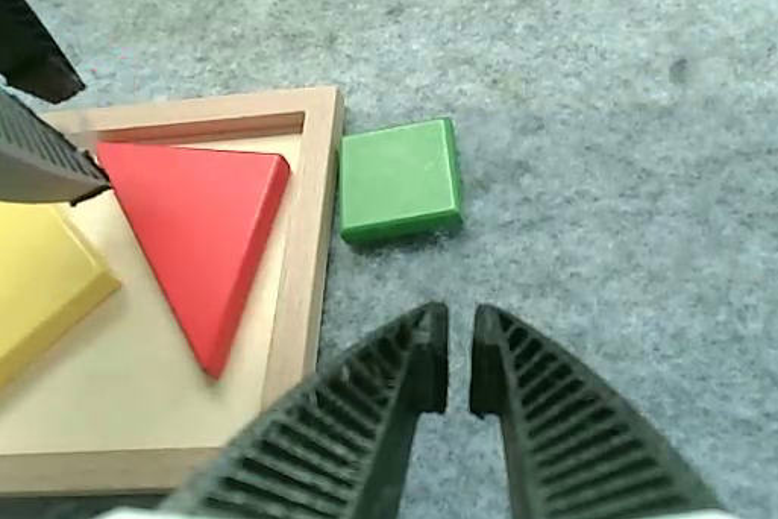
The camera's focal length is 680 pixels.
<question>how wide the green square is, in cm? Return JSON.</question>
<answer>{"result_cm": 3.5}</answer>
